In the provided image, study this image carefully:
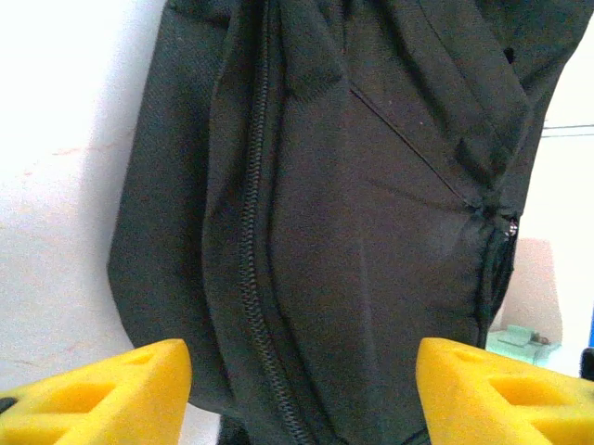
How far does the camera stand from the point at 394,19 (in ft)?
0.68

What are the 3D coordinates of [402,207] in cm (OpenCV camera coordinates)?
(7.5, -0.9, 26.1)

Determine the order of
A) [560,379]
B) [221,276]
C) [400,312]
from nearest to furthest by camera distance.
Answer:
[560,379] → [221,276] → [400,312]

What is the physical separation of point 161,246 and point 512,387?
0.373 ft

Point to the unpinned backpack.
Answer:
(371,232)

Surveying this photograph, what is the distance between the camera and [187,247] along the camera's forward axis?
0.14 meters

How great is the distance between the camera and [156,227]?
13.3 centimetres

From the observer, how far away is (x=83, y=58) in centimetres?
12.9

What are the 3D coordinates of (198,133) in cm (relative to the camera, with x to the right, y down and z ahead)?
(-3.7, -3.3, 13.6)

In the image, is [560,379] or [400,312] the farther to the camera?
[400,312]

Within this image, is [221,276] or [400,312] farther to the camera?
[400,312]

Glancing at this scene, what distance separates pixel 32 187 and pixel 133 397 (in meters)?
0.09

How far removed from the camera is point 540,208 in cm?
73.7

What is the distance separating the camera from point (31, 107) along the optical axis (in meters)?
0.12

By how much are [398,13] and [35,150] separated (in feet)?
0.64

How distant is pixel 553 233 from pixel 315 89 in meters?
0.77

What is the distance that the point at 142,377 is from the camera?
71mm

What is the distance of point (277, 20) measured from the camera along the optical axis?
5.18 inches
